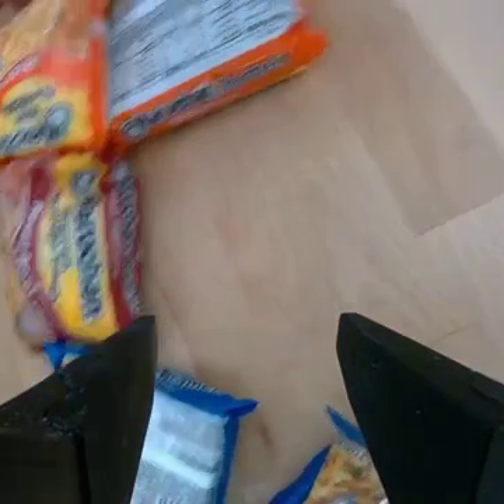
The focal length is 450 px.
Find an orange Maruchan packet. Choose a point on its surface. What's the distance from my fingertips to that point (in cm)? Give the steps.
Where the fingertips would meet: at (244, 333), depth: about 10.9 cm
Orange Maruchan packet: at (202, 53), depth: about 24.4 cm
Ahead = object depth - fingertip depth = 24.4 - 10.9 = 13.5 cm
Right of the fingertips: about -1.0 cm
Down from the fingertips: about -12.8 cm
Straight-line distance = sqrt(ahead^2 + right^2 + down^2) = sqrt(13.5^2 + (-1.0)^2 + (-12.8)^2) = 18.6 cm
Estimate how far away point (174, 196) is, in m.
0.282
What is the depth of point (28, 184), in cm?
28.9
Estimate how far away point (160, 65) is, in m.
0.256
